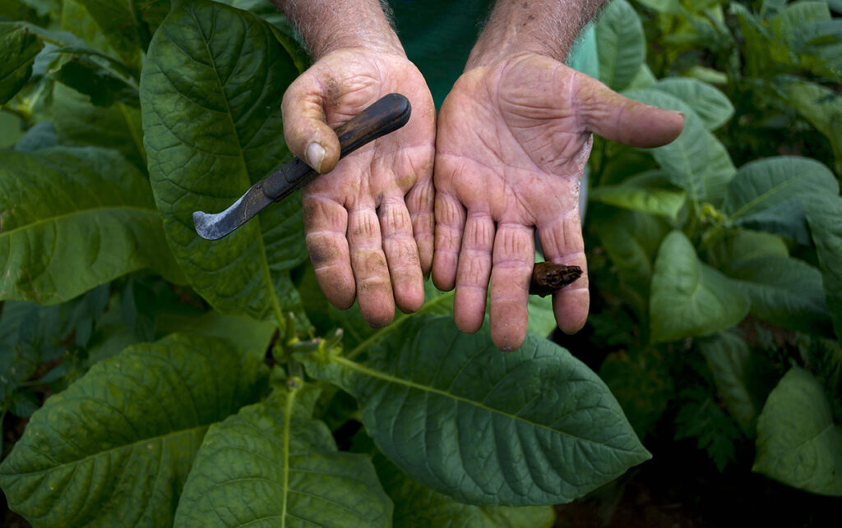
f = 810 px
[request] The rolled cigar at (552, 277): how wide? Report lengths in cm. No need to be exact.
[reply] Around 2 cm across.
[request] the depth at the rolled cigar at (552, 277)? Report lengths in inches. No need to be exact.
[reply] The camera is 21 in from the rolled cigar at (552, 277).
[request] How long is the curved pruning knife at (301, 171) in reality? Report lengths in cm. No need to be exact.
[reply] Best guess, 17 cm.
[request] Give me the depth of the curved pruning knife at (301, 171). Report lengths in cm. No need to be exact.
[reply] Approximately 54 cm.
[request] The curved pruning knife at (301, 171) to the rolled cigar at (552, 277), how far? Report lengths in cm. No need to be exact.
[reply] About 18 cm.
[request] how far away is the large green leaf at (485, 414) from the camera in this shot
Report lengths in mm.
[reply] Estimated at 602 mm.
